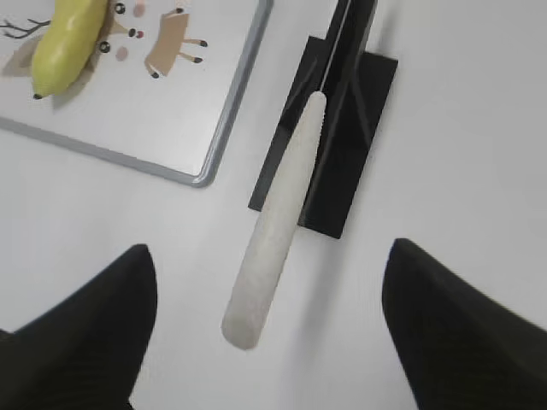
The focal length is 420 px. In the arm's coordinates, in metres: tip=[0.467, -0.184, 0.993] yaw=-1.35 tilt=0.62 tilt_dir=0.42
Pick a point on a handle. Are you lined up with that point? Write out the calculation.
Handle: pixel (274, 231)
Where the gripper would land, going straight down: (305, 270)
Offset right in the image ~ -0.008 m
Offset up in the image ~ 0.019 m
Image right, in the arm's axes = (cos(yaw), sin(yaw)) = (cos(-1.35), sin(-1.35)) = (0.219, -0.976)
Image up, in the arm's axes = (-sin(yaw), cos(yaw)) = (0.976, 0.219)
Move = offset right * image right + offset up * image up = -0.008 * (0.219, -0.976) + 0.019 * (0.976, 0.219) = (0.017, 0.012) m
Target = tip + move = (0.467, -0.184) + (0.017, 0.012) = (0.484, -0.172) m
Distance to move = sqrt(0.017**2 + 0.012**2) = 0.021 m
Lined up (within 0.02 m)? 0.021 >= 0.02, so no
